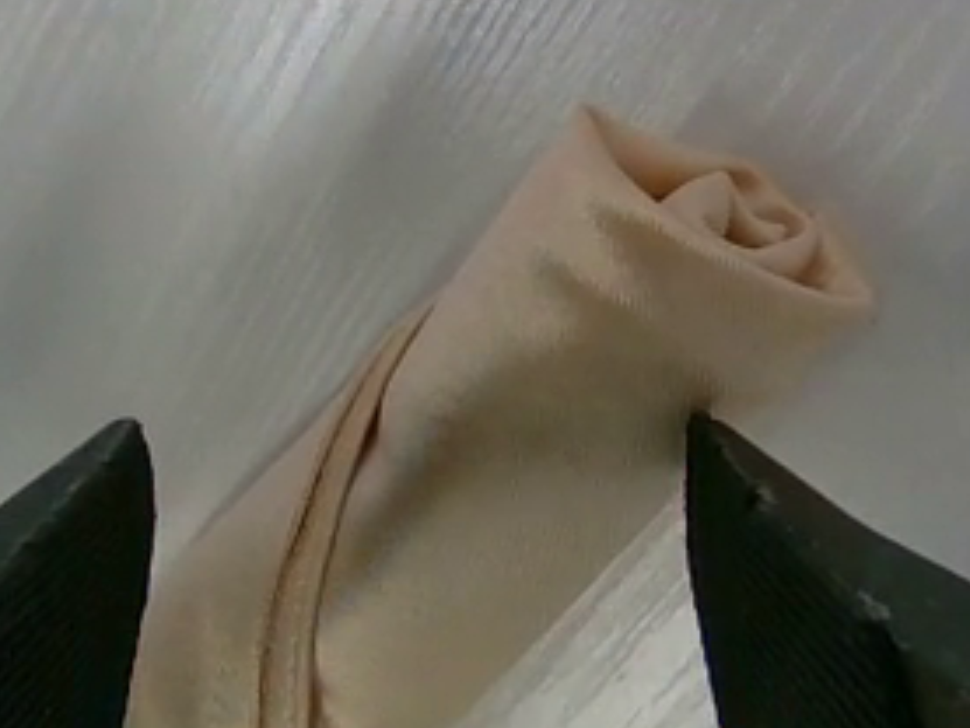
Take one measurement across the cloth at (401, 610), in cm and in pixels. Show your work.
True size ≈ 3.9 cm
Opposite edges: (263, 477), (482, 689)
Apparent size = √((482 - 263)² + (689 - 477)²) = 305 px
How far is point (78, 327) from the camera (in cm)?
20.7
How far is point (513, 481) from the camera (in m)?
0.161
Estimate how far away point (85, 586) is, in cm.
11.6
